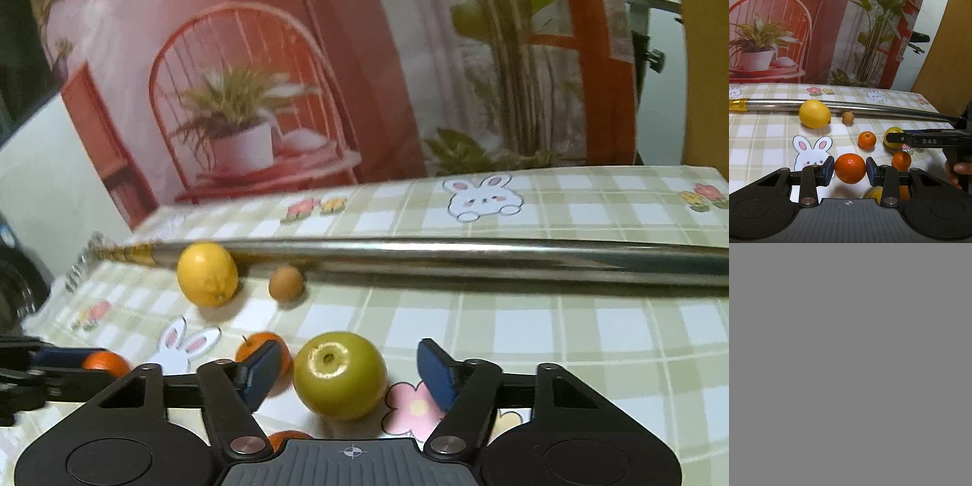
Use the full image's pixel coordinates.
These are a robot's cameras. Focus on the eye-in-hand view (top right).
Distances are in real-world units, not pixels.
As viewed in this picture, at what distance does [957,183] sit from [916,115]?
255mm

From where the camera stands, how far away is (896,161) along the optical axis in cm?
23.7

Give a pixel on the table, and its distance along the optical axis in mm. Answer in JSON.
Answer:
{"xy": [759, 134], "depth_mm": 217}

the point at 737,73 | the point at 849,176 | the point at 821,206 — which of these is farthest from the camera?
the point at 737,73

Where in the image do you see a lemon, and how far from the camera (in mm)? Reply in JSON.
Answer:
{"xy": [814, 114], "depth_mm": 242}

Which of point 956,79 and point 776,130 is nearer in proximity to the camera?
point 776,130

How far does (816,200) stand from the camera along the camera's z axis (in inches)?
2.33

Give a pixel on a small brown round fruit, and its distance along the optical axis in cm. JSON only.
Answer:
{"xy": [847, 118], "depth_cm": 29.7}

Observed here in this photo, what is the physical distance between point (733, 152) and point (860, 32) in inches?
24.15

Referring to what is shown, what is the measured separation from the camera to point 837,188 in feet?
0.62

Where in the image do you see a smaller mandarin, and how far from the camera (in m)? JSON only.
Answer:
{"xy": [867, 140], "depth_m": 0.254}

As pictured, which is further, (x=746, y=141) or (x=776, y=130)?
(x=776, y=130)

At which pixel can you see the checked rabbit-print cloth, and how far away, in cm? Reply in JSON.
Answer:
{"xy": [740, 150], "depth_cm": 18.0}

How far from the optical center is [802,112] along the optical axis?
241mm

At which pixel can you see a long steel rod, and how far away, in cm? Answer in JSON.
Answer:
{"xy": [870, 107], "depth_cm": 33.7}

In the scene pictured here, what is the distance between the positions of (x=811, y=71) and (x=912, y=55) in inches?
31.16

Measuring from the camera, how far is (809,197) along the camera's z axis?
0.06 metres

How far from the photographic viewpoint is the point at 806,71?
56.6cm

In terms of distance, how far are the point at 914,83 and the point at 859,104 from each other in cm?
46.5

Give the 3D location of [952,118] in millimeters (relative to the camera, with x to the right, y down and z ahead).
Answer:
(439, -15, 482)

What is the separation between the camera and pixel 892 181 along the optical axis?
0.08 m

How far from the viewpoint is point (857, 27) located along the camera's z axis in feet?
1.63

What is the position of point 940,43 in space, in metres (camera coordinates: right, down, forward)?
(0.415, -0.362, 0.466)
